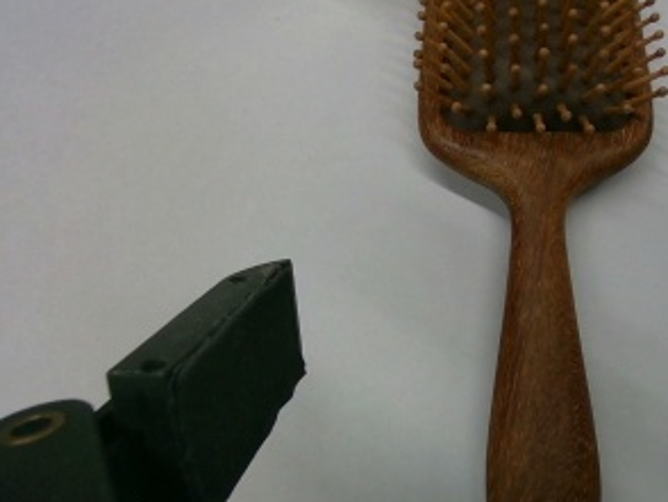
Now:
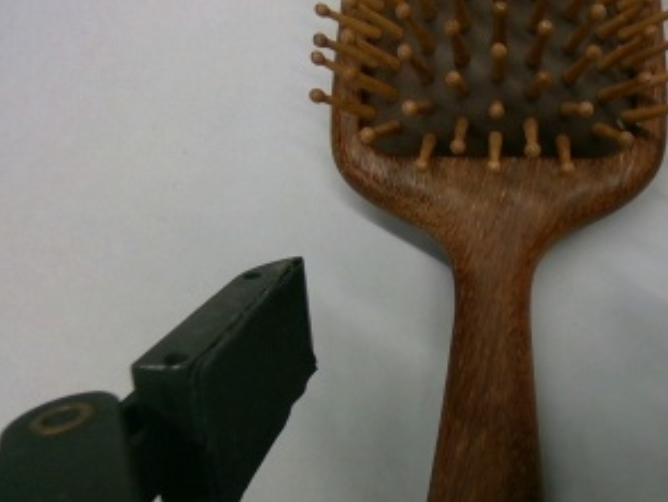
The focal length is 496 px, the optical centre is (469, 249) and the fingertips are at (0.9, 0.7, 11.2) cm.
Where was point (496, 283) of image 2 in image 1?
[541, 210]
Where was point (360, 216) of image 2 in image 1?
[433, 183]
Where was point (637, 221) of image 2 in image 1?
[635, 184]
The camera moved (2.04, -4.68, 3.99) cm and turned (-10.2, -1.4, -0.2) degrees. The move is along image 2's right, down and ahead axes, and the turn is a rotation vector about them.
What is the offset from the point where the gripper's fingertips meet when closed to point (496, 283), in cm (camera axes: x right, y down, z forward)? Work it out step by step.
In image 1: (541, 210)
Lens distortion: small
With the camera's turn undone = (541, 210) rotated by (10.2, 1.4, 0.2) degrees = (556, 119)
Shift in y = 119 - 283 = -164 px
Pixels from centre = 119 - 249 = -130 px
Depth = (focal length * move down - pixels from centre * move ahead) / shift = (496 * (-4.68) - (-130) * 3.99) / (-164) = (-2321.28 - (-518.7)) / (-164) = -1802.58 / (-164) = 11.0 cm
Right of the camera = (x - centre x) * depth / focal length = (496 - 469) * 11.0 / 496 = 0.6 cm
Down from the camera = (y - centre y) * depth / focal length = (283 - 249) * 11.0 / 496 = 0.8 cm
From the fingertips = (right, down, depth) - fingertips = (0.6, 0.8, 11.0) - (0.9, 0.7, 11.2) = (-0.3, 0.1, -0.2) cm
Between the fingers? yes
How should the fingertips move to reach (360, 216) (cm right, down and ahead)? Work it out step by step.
In image 1: (433, 183)
Lens distortion: small
With the camera's turn undone = (433, 183) rotated by (10.2, 1.4, 0.2) degrees = (444, 90)
Shift in y = 90 - 216 = -126 px
Pixels from centre = 90 - 249 = -159 px
Depth = (focal length * move down - pixels from centre * move ahead) / shift = (496 * (-4.68) - (-159) * 3.99) / (-126) = (-2321.28 - (-634.41)) / (-126) = -1686.87 / (-126) = 13.4 cm
Right of the camera = (x - centre x) * depth / focal length = (360 - 469) * 13.4 / 496 = -2.9 cm
Down from the camera = (y - centre y) * depth / focal length = (216 - 249) * 13.4 / 496 = -0.9 cm
From the fingertips = (right, down, depth) - fingertips = (-2.9, -0.9, 13.4) - (0.9, 0.7, 11.2) = (-3.8, -1.6, 2.2) cm
Between the fingers? no
